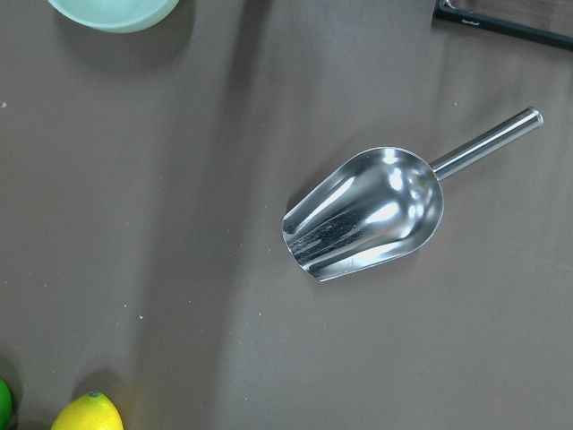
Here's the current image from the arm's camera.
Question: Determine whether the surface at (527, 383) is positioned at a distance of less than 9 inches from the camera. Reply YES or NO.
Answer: NO

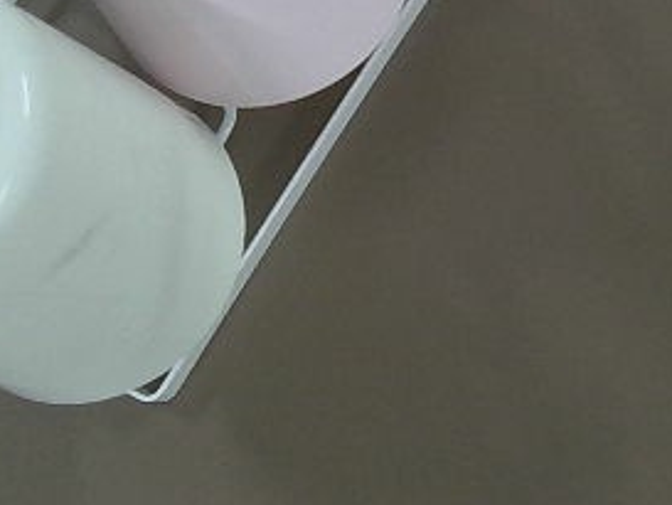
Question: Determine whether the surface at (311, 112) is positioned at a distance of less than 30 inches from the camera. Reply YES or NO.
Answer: YES

